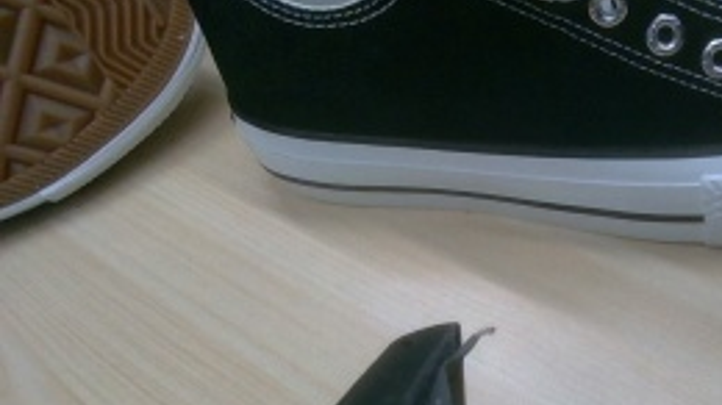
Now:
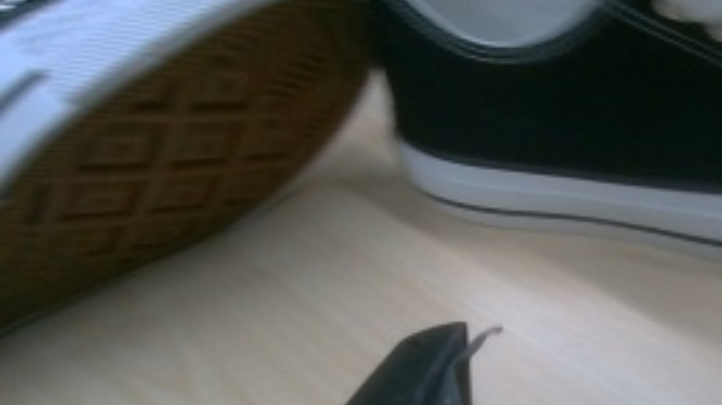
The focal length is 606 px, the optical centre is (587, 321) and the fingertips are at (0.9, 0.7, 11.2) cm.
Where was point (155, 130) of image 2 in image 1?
out of view
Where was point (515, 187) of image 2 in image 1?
[360, 161]
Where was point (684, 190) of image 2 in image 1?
[527, 155]
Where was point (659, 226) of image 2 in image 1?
[509, 194]
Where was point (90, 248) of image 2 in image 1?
out of view
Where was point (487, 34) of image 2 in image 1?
out of view
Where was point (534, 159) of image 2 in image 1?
[373, 129]
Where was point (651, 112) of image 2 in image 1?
[483, 75]
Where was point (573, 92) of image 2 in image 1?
[403, 57]
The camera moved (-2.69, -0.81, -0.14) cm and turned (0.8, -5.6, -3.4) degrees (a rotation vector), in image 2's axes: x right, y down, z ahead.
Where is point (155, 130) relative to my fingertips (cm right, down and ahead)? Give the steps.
Match in image 1: out of view, so can't triangulate
Depth by eye ≈ 18.4 cm
Right of the camera ≈ -13.3 cm
Down from the camera ≈ -5.9 cm
From the fingertips = (right, down, depth) - fingertips = (-13.3, -5.9, 18.4) - (0.9, 0.7, 11.2) = (-14.2, -6.6, 7.2) cm
Would the fingertips close on that exact spot? no
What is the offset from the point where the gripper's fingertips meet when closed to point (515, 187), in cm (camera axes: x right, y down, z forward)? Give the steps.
Match in image 1: (360, 161)
Lens distortion: small
Corrected for the turn = (360, 161) rotated by (-0.8, 5.6, 3.4) degrees = (435, 164)
Disparity in x = 435 - 515 = -80 px
Pixels from centre = 435 - 587 = -152 px
Depth = (focal length * move right - pixels from centre * move ahead) / disparity = (606 * (-2.69) - (-152) * (-0.14)) / (-80) = (-1630.14 - 21.28) / (-80) = -1651.42 / (-80) = 20.6 cm
Right of the camera = (x - centre x) * depth / focal length = (515 - 587) * 20.6 / 606 = -2.4 cm
Down from the camera = (y - centre y) * depth / focal length = (187 - 321) * 20.6 / 606 = -4.6 cm
From the fingertips = (right, down, depth) - fingertips = (-2.4, -4.6, 20.6) - (0.9, 0.7, 11.2) = (-3.3, -5.3, 9.4) cm
Would the fingertips close on that exact spot? no
